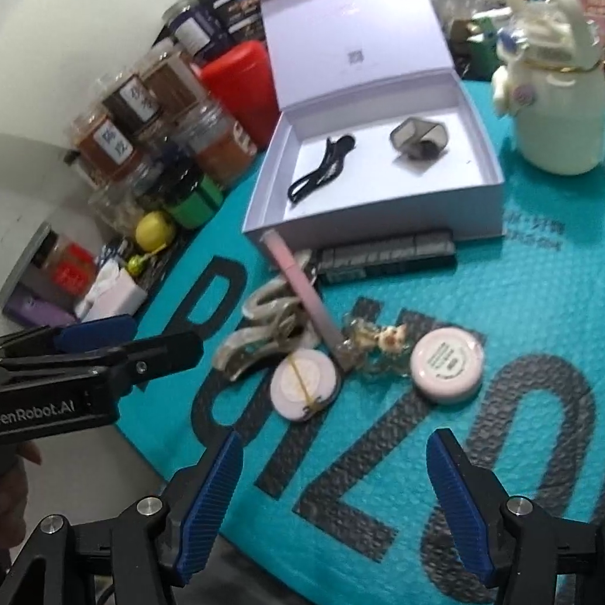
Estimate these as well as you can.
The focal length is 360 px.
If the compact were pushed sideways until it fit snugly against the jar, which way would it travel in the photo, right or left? right
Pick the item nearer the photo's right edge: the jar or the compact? the jar
